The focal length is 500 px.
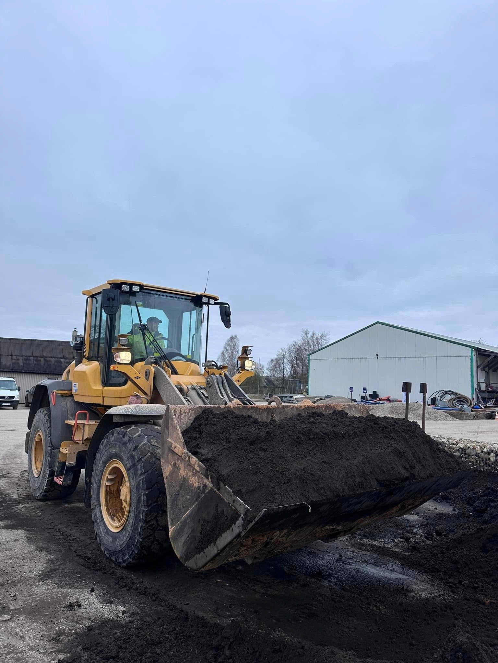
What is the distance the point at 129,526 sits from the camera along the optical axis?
161 inches

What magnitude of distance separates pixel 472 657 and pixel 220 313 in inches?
183

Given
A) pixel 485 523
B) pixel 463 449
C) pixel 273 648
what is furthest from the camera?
pixel 463 449

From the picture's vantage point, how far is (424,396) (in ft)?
37.1

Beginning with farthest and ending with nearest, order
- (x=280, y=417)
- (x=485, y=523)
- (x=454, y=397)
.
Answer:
1. (x=454, y=397)
2. (x=485, y=523)
3. (x=280, y=417)

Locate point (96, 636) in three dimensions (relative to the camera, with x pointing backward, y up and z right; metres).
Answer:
(-3.24, -2.00, -1.00)

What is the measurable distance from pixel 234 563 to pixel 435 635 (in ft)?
6.25

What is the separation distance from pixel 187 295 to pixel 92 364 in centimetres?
145

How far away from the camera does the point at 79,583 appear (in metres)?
4.09

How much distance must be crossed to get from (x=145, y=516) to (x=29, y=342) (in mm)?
37183

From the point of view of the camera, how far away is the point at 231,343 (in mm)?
77438

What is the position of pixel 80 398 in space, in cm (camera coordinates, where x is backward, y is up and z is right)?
(-620, -84, -211)

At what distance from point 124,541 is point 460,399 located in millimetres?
29827

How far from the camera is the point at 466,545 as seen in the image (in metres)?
4.93

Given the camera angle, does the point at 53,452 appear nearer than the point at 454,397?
Yes

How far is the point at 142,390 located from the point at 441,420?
873 inches

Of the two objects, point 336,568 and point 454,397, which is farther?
point 454,397

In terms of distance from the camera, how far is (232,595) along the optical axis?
153 inches

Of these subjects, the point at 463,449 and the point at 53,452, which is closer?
the point at 53,452

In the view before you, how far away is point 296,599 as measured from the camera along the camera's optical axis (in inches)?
151

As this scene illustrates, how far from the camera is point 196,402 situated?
5.11m

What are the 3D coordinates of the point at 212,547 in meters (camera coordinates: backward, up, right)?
(-3.11, -1.36, -0.23)

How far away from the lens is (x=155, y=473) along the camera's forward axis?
4.03m
